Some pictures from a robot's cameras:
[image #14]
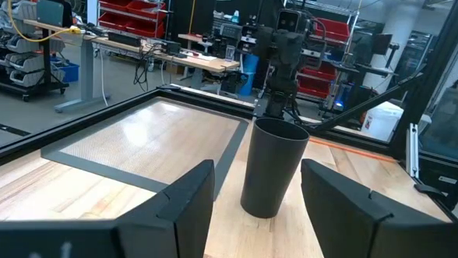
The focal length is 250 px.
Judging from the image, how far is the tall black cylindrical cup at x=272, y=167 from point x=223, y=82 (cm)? approx. 237.6 cm
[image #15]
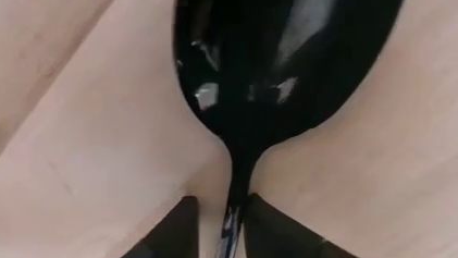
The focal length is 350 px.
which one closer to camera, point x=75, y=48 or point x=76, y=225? point x=75, y=48
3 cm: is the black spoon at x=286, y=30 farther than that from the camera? yes
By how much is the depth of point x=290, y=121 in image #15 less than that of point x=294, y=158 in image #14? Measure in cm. 23.6 cm
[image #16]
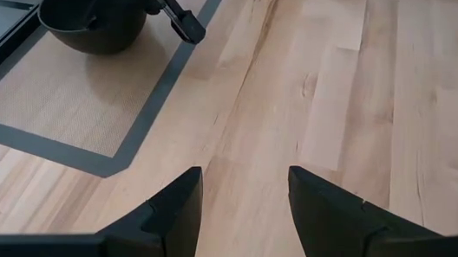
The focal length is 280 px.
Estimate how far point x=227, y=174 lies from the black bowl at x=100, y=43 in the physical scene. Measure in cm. approx. 23.8 cm
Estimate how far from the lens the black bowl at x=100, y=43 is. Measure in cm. approx. 36.0 cm
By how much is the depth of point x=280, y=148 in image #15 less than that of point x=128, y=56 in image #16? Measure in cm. 33.0 cm
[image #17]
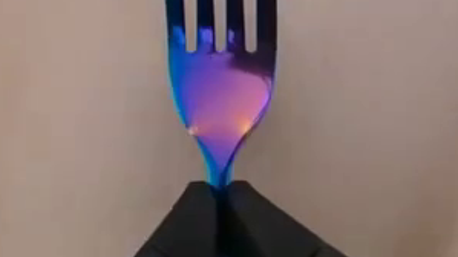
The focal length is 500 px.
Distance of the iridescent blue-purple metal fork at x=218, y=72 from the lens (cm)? approx. 10.6 cm
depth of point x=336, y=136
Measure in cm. approx. 12.2 cm
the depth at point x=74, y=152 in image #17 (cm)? approx. 11.9 cm
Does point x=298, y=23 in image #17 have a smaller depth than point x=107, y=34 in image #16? yes
